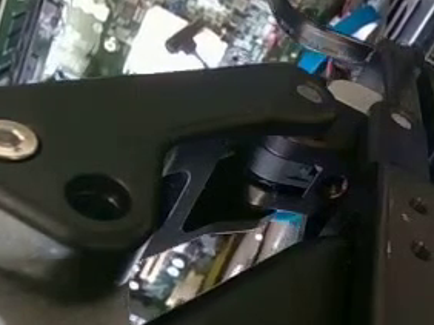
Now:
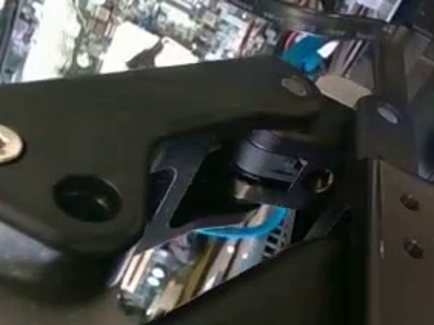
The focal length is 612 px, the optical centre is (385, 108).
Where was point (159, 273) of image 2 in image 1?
[179, 263]
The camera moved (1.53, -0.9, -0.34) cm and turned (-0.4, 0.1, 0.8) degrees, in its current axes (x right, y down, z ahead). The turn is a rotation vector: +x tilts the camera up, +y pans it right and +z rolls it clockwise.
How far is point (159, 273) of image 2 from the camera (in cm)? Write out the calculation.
Same point in image 1: (179, 263)
Lens distortion: small
Without the rotation = (179, 263) rotated by (0.4, -0.1, -0.8) degrees = (180, 261)
Shift in x = 180 - 159 = 21 px
Pixels from centre = 180 - 385 = -205 px
Depth = (focal length * move right - pixels from centre * move ahead) / shift = (612 * 1.53 - (-205) * (-0.34)) / 21 = (936.36 - 69.7) / 21 = 866.66 / 21 = 41.3 cm
